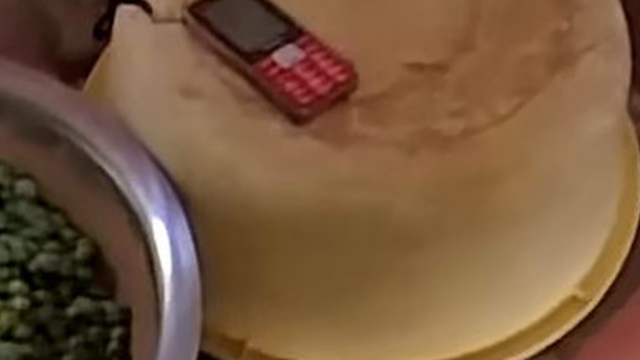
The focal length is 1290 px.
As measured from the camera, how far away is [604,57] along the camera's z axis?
87.2 centimetres

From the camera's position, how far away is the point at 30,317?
869mm

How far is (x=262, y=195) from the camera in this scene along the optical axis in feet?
2.719

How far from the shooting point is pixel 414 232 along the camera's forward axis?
824 mm

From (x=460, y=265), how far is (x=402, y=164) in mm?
82

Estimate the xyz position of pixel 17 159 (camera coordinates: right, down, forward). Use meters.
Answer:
(-0.222, -0.015, 0.944)

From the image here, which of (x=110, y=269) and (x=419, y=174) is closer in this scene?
(x=419, y=174)

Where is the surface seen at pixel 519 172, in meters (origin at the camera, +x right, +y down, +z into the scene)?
(0.128, -0.005, 0.831)

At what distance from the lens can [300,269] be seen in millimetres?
837

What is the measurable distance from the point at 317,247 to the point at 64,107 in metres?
0.218

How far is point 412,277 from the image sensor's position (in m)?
0.841

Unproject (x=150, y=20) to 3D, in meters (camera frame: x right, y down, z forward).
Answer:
(-0.116, -0.109, 0.882)

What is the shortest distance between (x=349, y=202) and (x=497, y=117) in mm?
116

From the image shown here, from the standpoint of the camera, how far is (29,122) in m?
0.922

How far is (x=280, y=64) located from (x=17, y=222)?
23.5 centimetres

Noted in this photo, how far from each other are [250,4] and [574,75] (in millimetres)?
221

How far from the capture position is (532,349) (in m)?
0.933

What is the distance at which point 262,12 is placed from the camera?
2.828 ft

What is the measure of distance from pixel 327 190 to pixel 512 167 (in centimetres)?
12.2
